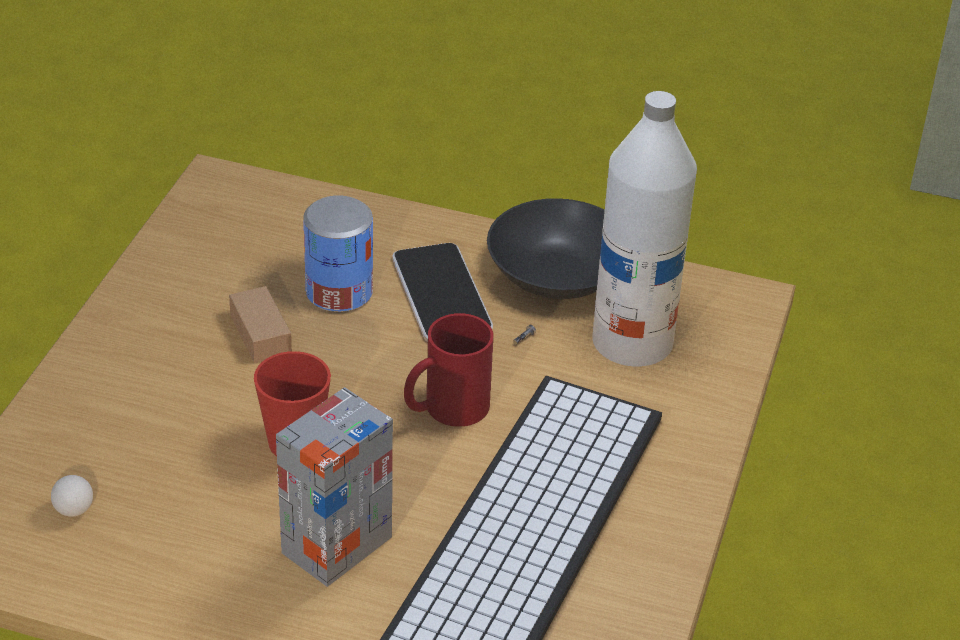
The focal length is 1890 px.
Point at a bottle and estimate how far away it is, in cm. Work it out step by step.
Position in the image: (644, 238)
Opposite edges: (603, 224), (688, 232)
Apparent size = sqrt((688 - 603)**2 + (232 - 224)**2) = 85 px
Actual size ~ 8.7 cm
Distance = focal length * actual size / apparent size = 1890 * 8.7 / 85 = 193.4 cm
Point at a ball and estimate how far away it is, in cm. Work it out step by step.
Position in the image: (72, 495)
Opposite edges: (51, 496), (92, 496)
Apparent size = 92 - 51 = 41 px
Actual size ~ 3.8 cm
Distance = focal length * actual size / apparent size = 1890 * 3.8 / 41 = 175.2 cm
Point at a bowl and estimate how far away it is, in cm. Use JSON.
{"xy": [549, 246], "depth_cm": 216.2}
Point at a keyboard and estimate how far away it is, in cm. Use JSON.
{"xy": [529, 519], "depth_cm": 182.3}
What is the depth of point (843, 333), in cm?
345.4
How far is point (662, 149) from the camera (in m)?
1.859
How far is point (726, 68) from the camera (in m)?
4.119
